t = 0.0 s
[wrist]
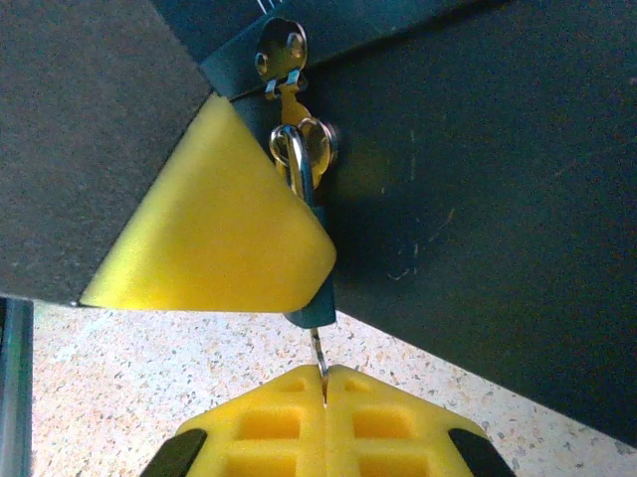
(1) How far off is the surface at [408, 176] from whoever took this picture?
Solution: Estimated at 6.8 centimeters.
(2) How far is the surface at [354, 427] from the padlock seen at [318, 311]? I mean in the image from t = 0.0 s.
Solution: Roughly 2.2 centimeters in a straight line.
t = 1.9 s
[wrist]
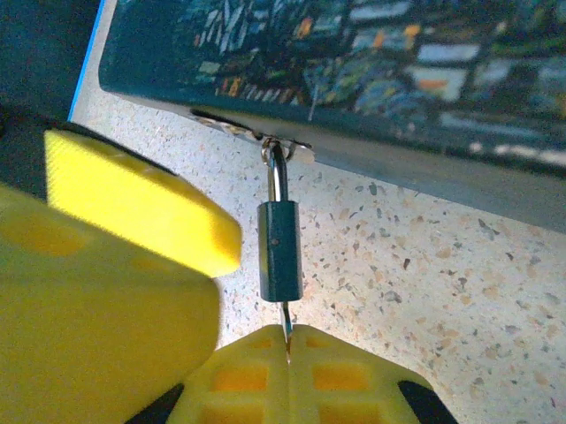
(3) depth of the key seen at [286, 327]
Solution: Roughly 8.7 centimeters.
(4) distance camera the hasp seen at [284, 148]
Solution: It's 8.7 centimeters away.
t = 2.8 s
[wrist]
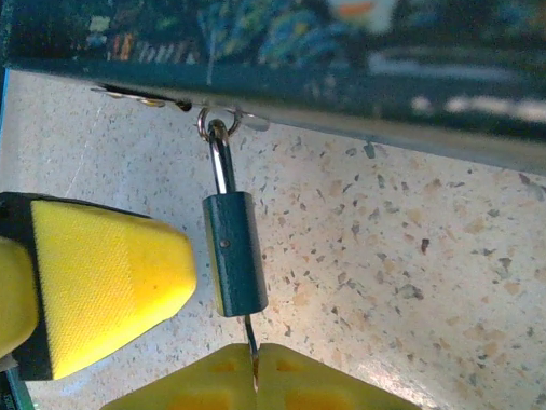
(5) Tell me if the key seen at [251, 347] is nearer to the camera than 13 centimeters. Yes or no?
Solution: Yes
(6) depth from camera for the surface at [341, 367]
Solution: Estimated at 11.7 centimeters.
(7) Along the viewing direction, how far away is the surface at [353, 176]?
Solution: Looks like 11.9 centimeters.
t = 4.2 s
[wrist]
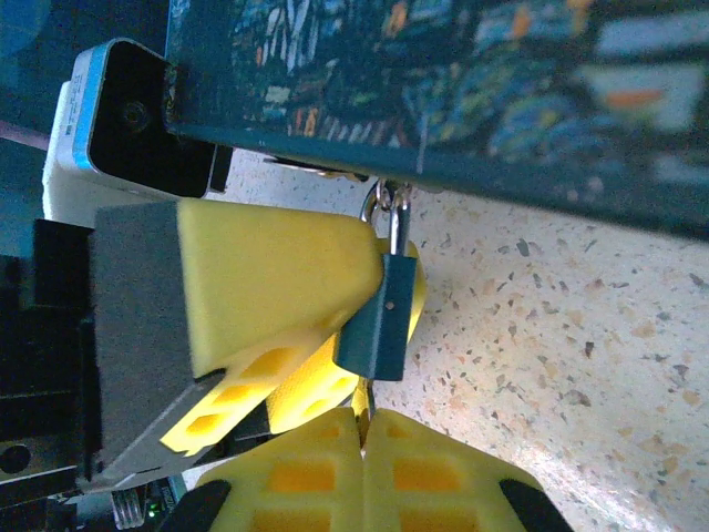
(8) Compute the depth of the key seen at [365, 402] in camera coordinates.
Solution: I'd say 9.3 centimeters.
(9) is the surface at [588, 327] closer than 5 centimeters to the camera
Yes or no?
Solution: No
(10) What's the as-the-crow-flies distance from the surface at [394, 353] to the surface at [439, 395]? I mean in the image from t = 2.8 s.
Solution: I get 1.4 centimeters.
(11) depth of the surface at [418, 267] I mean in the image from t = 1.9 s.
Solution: Somewhere near 10.9 centimeters.
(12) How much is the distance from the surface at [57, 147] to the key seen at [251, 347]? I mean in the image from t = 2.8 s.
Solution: About 30.1 centimeters apart.
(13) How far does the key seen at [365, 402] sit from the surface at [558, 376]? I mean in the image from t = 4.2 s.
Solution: Looks like 4.8 centimeters.
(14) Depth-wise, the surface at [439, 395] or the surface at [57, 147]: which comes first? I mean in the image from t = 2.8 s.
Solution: The surface at [439, 395] is in front.
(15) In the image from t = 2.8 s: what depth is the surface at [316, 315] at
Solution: It's about 12.5 centimeters away.
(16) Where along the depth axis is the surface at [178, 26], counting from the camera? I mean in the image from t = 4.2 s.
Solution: It's about 11.7 centimeters away.
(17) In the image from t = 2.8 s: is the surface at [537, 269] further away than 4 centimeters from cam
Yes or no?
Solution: Yes
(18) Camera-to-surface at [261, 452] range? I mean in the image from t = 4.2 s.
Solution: Roughly 7.2 centimeters from the viewpoint.
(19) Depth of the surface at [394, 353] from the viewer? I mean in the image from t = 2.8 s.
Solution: Looks like 10.6 centimeters.
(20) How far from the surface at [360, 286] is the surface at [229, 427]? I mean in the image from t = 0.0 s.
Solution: Roughly 4.2 centimeters.
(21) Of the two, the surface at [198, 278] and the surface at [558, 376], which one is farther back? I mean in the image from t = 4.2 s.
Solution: It's the surface at [558, 376].
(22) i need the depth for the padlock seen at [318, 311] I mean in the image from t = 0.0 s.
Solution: 7.8 centimeters.
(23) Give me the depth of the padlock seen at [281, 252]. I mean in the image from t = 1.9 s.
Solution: 8.3 centimeters.
